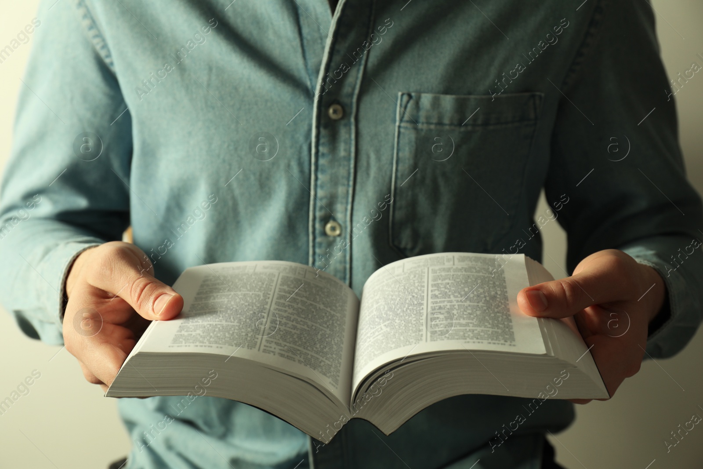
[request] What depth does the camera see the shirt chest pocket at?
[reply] 48.1 centimeters
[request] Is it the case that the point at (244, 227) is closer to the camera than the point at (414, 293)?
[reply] no
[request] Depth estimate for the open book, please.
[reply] 39.1 centimeters
